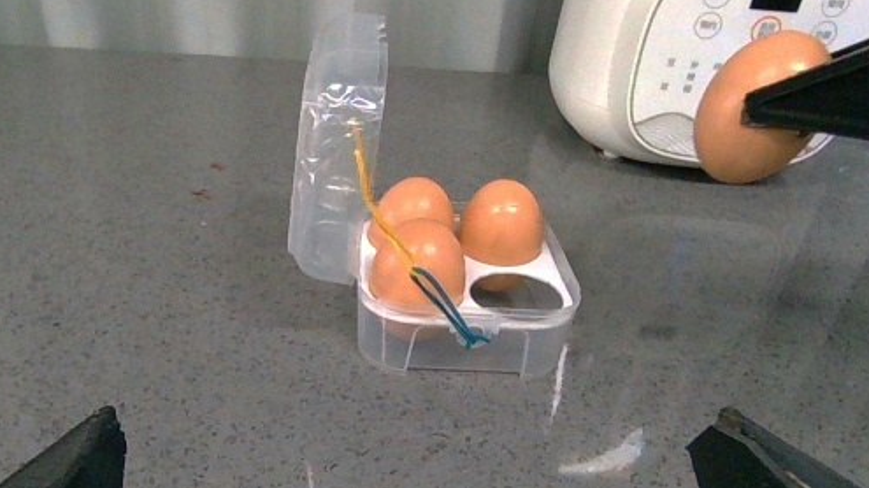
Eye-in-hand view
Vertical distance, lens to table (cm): 21
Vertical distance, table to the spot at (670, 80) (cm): 8
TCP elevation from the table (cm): 13
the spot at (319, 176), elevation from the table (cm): 9
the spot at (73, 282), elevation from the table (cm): 0
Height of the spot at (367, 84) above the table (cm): 13
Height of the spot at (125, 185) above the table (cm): 0
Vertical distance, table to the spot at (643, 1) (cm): 12
